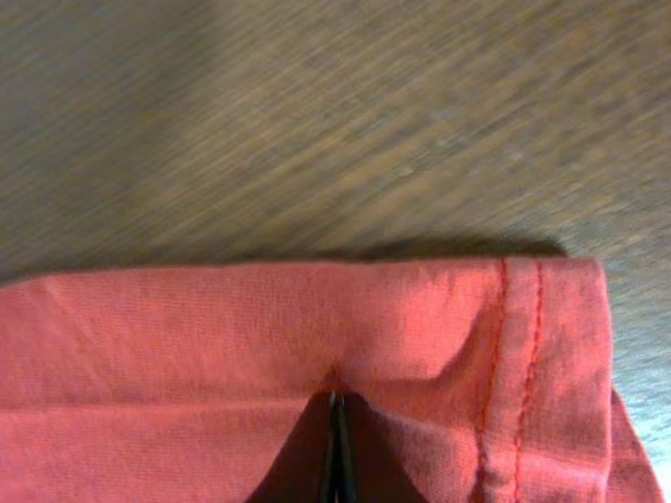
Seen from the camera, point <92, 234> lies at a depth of 10.4 cm.
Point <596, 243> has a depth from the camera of 9.3 cm.
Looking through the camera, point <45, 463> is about 10.8 cm away.
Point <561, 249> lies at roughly 9.3 cm from the camera.
